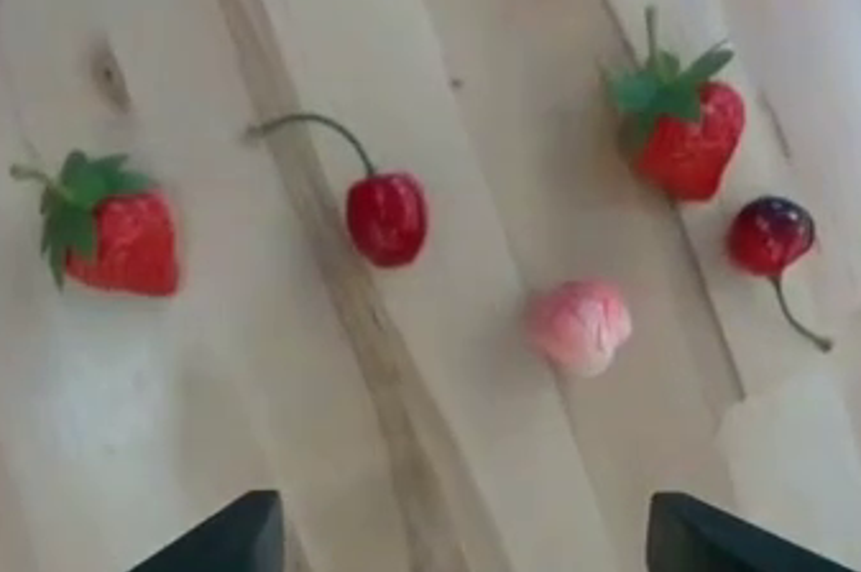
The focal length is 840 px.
For someone facing the camera, would it be right to tell them the pale pink berry is on their right compared to the dark cherry at pixel (770,236)?
Yes

To check whether a tray fits between them, you run a ruler from the red strawberry at pixel (121,233) toward the dark cherry at pixel (770,236). Which way in the picture does it point, left or right?
Right

If a hand at the photo's centre reaches for the pale pink berry, does it go right or left?
Right

When the red strawberry at pixel (121,233) is dragged toward the photo's centre, which side of it trails, left or right?
Left

